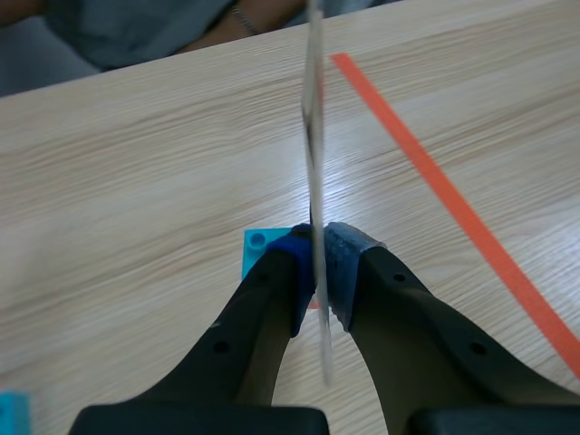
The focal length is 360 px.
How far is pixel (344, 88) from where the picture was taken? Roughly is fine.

About 14 inches.

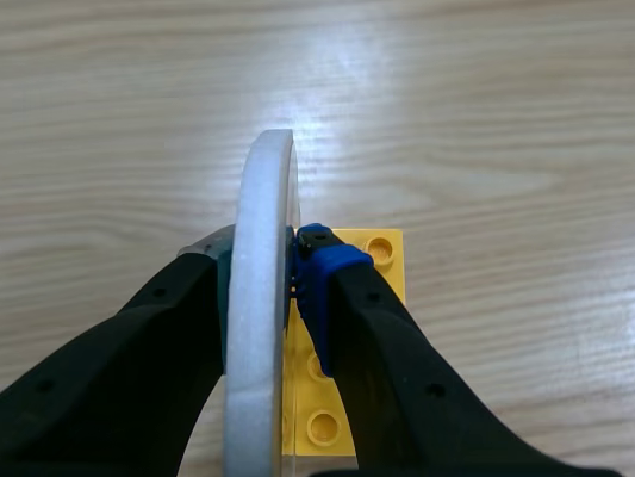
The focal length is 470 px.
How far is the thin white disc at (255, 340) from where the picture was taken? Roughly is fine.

About 3 inches.

